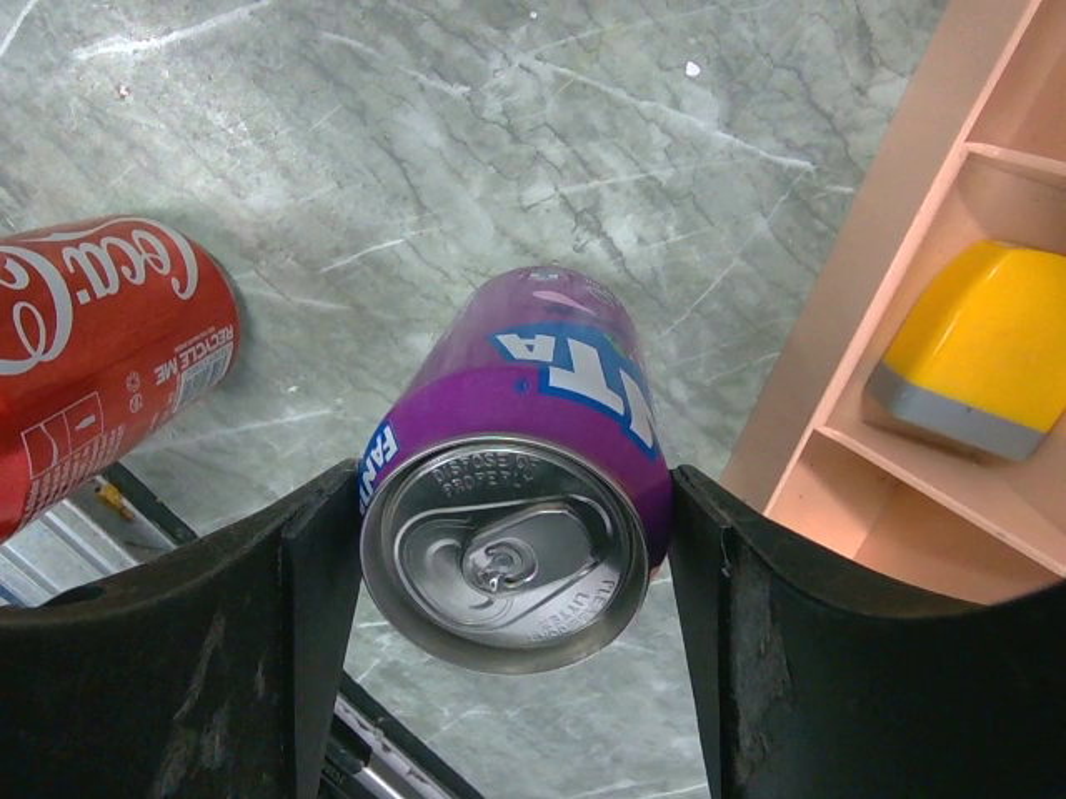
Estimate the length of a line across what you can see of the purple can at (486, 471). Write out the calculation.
True size ≈ 5.8 cm
Opposite edges: (360, 475), (666, 466)
Apparent size = sqrt((666 - 360)^2 + (475 - 466)^2) = 306 px
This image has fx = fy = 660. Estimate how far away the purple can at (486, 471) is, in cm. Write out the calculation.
Distance from the camera = focal length * true size / apparent size = 660 * 5.8 / 306 = 12.5 cm
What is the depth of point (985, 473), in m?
0.183
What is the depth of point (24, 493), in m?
0.139
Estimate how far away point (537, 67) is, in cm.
19.1
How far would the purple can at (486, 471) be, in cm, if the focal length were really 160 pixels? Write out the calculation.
Distance from the camera = focal length * true size / apparent size = 160 * 5.8 / 306 = 3.0 cm
